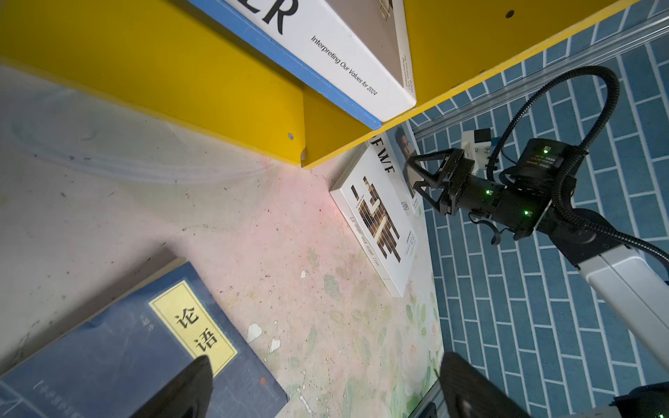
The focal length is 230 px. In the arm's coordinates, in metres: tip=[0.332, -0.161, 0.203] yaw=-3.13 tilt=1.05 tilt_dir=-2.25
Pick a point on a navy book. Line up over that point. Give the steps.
Navy book: pixel (103, 369)
Spot straight below the gripper: (175, 329)
Offset right in the picture ≈ -0.043 m
Offset up in the picture ≈ -0.023 m
Picture right, in the arm's axes = (cos(yaw), sin(yaw)) = (cos(-3.13), sin(-3.13)) = (-1.000, -0.012)
Picture up, in the arm's axes = (-sin(yaw), cos(yaw)) = (0.012, -1.000)
Move = offset right × picture right + offset up × picture up = -0.043 × (-1.000, -0.012) + (-0.023) × (0.012, -1.000) = (0.043, 0.024) m
New position = tip + move = (0.332, -0.161) + (0.043, 0.024) = (0.375, -0.137) m
Distance to move = √(0.043² + 0.024²) = 0.049 m
Lined up before the move (within 0.02 m)? 0.049 ≥ 0.02, so no
